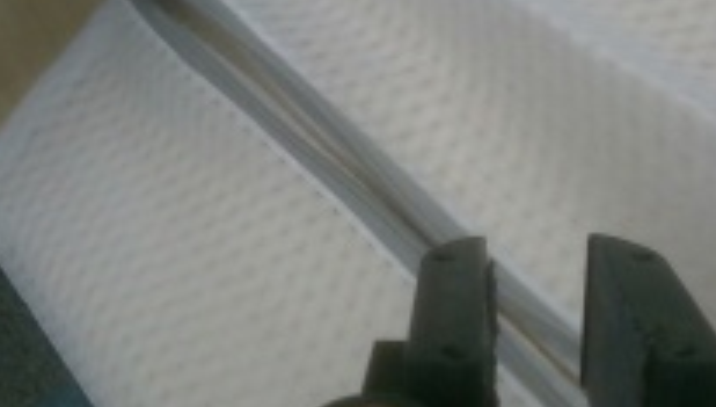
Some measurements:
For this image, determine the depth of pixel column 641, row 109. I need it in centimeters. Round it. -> Maybe 18 cm.
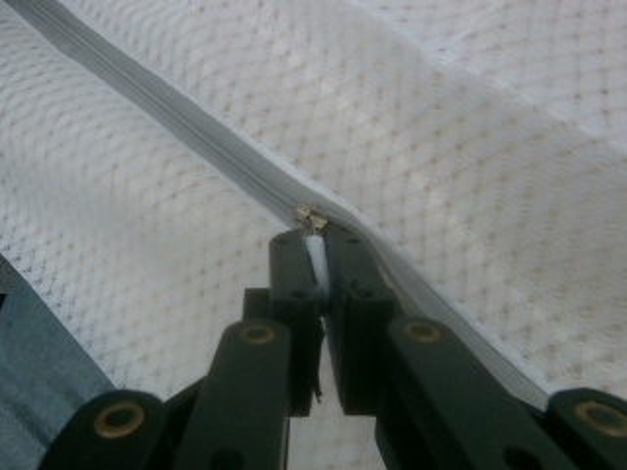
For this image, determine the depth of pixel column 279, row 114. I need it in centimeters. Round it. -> Maybe 15 cm.
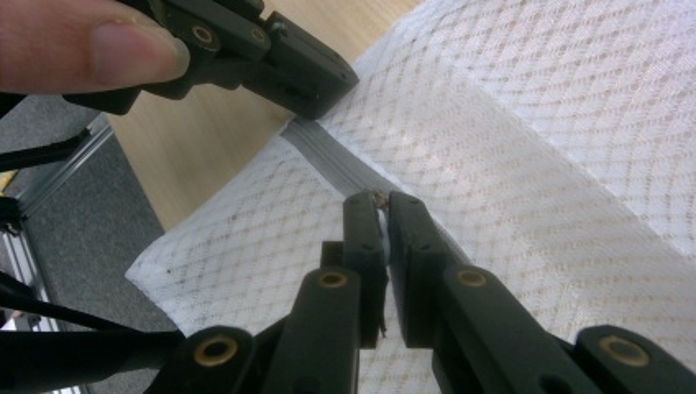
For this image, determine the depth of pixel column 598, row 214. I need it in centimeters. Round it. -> Maybe 12 cm.
